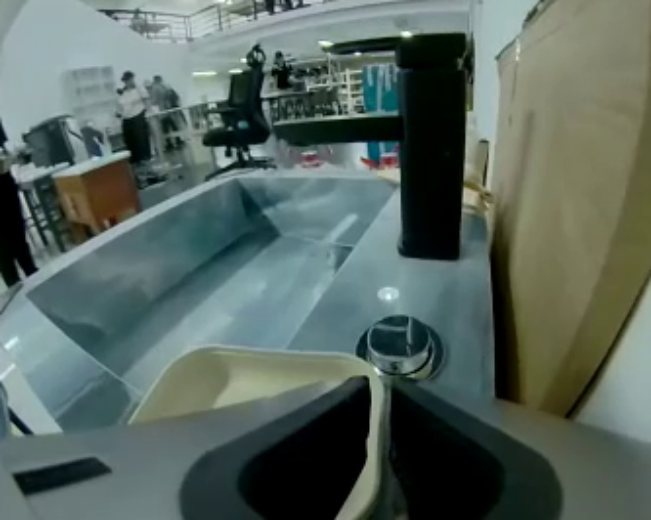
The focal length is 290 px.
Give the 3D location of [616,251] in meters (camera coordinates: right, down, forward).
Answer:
(0.092, 0.000, 0.067)

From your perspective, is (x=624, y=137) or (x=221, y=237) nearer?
(x=624, y=137)

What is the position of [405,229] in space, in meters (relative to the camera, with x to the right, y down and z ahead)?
(0.066, -0.025, 0.236)

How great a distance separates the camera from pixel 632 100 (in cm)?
4.9

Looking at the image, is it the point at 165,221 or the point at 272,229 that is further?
the point at 272,229

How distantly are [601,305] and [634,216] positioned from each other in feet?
0.119

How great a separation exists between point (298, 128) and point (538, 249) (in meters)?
0.201

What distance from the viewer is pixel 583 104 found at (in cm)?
8.4

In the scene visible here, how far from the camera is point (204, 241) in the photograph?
54.5 centimetres

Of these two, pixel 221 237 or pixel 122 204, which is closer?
pixel 221 237

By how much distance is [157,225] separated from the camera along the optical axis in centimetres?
45.2

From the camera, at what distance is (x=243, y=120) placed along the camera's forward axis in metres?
2.434

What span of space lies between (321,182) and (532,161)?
37.1 centimetres

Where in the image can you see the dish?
(243, 382)

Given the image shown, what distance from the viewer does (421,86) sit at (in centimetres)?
17.3

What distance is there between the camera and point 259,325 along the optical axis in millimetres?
404

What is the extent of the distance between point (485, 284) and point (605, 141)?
147mm

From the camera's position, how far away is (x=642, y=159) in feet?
0.164
